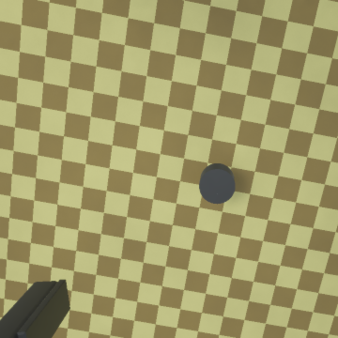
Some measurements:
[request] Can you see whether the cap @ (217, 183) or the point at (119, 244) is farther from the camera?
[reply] the point at (119, 244)
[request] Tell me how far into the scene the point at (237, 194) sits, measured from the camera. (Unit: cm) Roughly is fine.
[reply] 31 cm
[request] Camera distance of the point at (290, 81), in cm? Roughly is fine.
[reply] 28 cm
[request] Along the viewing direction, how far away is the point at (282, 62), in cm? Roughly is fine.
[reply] 28 cm
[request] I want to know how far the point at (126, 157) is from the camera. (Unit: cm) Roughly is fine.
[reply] 31 cm
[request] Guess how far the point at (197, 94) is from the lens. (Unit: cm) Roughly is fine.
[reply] 29 cm
